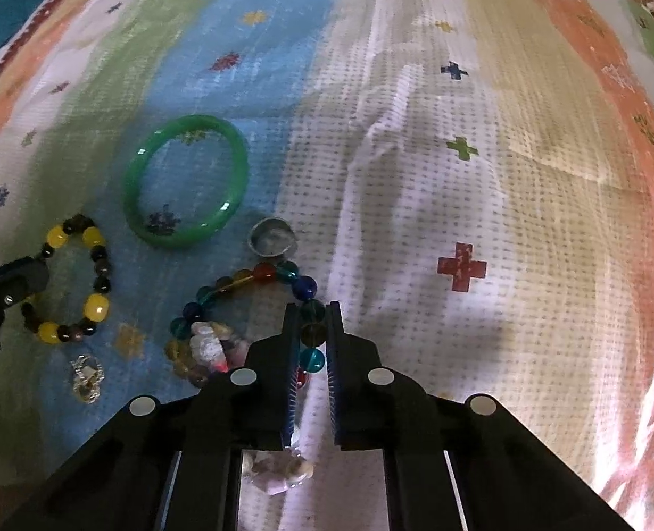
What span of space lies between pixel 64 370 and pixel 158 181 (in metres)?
0.118

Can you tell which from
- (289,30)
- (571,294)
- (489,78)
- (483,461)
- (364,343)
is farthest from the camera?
(289,30)

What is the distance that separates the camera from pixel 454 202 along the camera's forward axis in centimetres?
13.3

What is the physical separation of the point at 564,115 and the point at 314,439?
21.7 centimetres

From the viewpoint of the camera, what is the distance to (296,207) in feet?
0.461

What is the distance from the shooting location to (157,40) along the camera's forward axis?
191 millimetres

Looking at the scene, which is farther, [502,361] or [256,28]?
[256,28]

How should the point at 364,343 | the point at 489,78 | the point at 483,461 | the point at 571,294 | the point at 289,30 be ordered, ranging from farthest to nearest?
the point at 289,30 → the point at 489,78 → the point at 571,294 → the point at 364,343 → the point at 483,461

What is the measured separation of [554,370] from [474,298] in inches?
2.05

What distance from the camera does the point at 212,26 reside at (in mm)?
188

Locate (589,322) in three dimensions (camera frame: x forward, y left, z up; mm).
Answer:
(114, -122, -30)

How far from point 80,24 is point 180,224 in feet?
1.157

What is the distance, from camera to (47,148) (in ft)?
0.564

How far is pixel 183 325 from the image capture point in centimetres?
12.9

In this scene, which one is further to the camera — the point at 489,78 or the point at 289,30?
the point at 289,30

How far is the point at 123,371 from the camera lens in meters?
0.128

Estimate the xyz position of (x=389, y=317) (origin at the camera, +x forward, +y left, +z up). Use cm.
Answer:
(12.4, -2.4, -2.0)

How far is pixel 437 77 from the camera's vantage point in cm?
15.4

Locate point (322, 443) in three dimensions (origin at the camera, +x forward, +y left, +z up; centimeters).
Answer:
(11.3, 0.1, -6.9)

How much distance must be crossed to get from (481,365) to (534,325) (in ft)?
0.097

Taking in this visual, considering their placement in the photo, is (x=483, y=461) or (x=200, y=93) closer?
(x=483, y=461)

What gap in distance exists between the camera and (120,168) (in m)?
0.160

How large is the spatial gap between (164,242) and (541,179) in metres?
0.186
